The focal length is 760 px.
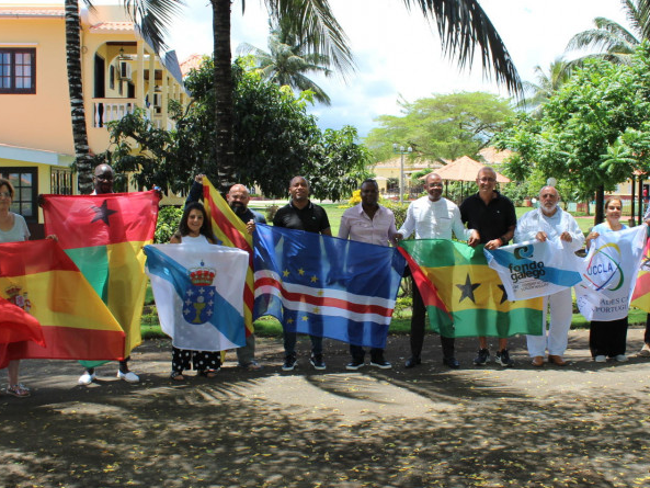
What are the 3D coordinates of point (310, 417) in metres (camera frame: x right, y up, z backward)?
(-0.12, -1.45, -6.39)

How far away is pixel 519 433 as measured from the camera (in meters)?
5.81

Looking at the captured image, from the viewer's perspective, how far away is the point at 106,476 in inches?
199

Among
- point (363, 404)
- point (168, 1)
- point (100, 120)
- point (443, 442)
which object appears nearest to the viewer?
point (443, 442)

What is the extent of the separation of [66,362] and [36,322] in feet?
6.87

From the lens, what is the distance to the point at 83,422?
6.28 metres

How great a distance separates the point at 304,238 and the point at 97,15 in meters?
17.6

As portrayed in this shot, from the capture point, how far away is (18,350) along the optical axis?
280 inches

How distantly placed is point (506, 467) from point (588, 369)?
3.39m

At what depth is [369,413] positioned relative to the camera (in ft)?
21.2

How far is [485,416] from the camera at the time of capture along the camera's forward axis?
6300 millimetres

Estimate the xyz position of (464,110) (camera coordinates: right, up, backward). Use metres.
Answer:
(13.50, 12.97, -73.17)

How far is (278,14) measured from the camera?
1354cm

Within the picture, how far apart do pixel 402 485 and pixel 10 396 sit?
13.6 feet

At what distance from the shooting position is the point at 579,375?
305 inches

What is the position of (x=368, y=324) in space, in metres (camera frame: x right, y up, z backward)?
(0.48, -0.87, -8.26)

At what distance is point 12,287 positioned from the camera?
725 cm

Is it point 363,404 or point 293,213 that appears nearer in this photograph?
point 363,404

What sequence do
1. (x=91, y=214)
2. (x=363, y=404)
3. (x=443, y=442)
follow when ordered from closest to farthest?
(x=443, y=442)
(x=363, y=404)
(x=91, y=214)

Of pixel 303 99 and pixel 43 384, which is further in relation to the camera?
pixel 303 99

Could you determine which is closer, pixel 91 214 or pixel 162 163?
pixel 91 214

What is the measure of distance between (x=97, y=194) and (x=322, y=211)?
2.44 metres

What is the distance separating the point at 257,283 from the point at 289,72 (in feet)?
180
